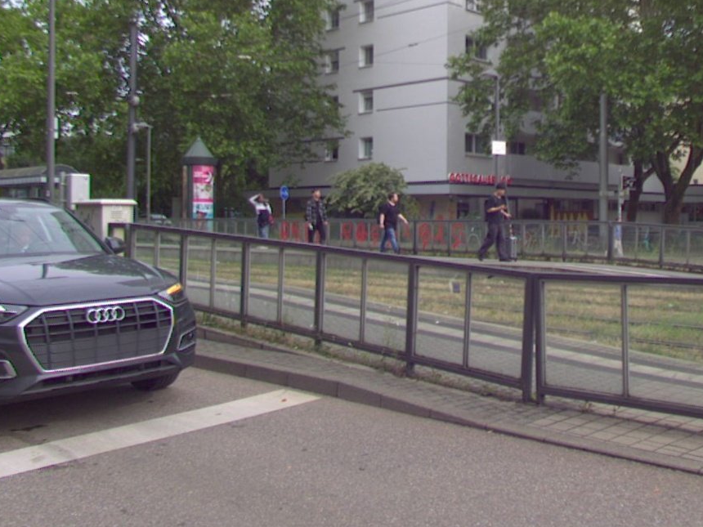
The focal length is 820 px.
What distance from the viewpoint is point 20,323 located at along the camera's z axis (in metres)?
5.74

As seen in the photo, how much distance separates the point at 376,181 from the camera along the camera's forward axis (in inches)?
1573

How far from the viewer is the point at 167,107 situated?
47.1 m

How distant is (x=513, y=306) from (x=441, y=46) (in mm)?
33305

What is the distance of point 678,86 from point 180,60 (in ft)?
78.0

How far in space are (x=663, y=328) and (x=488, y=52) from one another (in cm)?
3102

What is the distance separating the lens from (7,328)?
5891 mm

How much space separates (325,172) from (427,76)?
33.6 ft

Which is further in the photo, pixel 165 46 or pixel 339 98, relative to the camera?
pixel 339 98

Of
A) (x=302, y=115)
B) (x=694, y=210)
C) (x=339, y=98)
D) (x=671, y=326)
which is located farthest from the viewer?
(x=694, y=210)

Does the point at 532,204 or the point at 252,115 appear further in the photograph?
the point at 252,115

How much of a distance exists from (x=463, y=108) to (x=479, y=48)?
3.37m

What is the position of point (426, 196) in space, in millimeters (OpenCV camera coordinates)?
(4098, -3492, 43524)

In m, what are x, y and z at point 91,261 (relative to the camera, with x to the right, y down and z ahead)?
(-2.24, -0.04, 7.51)

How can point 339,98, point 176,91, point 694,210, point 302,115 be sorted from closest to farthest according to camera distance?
point 176,91, point 302,115, point 339,98, point 694,210

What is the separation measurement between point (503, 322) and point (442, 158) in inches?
1351

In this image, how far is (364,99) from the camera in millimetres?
49674

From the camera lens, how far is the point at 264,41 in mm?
41026

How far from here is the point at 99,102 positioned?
46.5 meters

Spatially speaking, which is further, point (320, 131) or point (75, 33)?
point (320, 131)

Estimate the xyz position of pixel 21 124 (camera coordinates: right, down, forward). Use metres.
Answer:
(-17.91, -7.54, 46.93)

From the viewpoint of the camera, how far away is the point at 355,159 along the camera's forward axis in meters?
50.4

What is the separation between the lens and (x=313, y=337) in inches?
350
